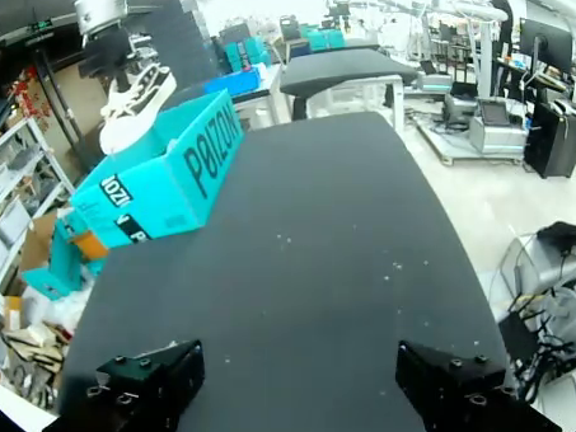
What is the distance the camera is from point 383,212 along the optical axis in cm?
39.7

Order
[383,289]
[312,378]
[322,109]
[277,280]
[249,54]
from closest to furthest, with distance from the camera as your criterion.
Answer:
[312,378] < [383,289] < [277,280] < [249,54] < [322,109]

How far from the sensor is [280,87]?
123.5 cm

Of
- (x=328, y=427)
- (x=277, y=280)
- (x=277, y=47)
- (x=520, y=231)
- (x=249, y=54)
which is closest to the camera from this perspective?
(x=328, y=427)

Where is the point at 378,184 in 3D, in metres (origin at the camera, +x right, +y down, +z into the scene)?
(0.157, -0.057, 0.452)

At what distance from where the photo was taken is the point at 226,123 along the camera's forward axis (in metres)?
0.642

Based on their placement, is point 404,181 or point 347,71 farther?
point 347,71

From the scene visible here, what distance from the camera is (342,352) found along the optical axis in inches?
9.99

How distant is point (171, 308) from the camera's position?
0.356 m

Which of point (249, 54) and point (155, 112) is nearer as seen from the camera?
point (155, 112)

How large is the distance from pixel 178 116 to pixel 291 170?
427mm

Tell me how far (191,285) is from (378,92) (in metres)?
2.786

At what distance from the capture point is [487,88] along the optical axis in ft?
4.929

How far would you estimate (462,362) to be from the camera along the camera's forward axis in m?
0.062

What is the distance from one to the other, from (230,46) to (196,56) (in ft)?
0.915

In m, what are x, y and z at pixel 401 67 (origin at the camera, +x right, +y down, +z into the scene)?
(0.573, -0.801, 1.172)

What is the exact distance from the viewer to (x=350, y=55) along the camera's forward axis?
1707 mm

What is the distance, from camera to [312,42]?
241.8 cm

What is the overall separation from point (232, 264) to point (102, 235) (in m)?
0.347

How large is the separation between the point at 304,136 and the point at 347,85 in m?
0.736

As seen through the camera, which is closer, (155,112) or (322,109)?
(155,112)

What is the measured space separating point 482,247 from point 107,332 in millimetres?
1483

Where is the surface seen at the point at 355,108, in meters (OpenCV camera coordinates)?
(0.681, -1.136, 2.590)
